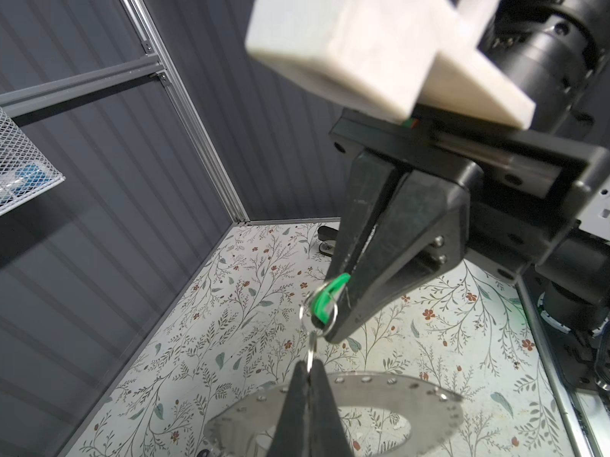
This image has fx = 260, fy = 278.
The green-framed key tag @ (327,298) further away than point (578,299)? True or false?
false

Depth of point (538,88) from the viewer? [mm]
approximately 101 millimeters

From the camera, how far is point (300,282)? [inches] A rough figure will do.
approximately 22 inches

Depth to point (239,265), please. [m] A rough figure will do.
approximately 0.68 meters

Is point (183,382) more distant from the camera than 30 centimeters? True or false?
true

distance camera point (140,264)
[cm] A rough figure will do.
approximately 60 centimeters

